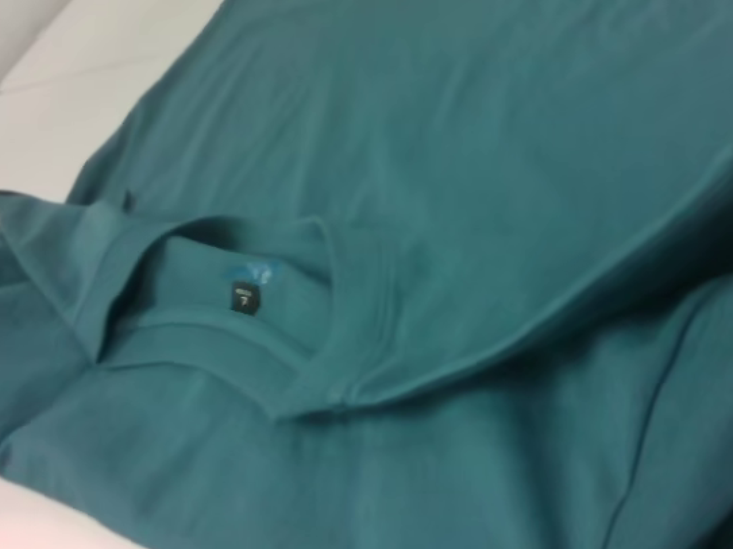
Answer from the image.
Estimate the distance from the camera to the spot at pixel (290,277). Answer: about 0.379 m
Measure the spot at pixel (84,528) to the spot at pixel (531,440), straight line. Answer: about 0.205 m
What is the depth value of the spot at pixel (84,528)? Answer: about 0.355 m
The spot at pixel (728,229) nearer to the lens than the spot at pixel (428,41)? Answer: yes
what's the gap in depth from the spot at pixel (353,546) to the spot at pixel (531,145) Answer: about 0.086 m
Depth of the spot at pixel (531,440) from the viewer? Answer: about 0.258 m
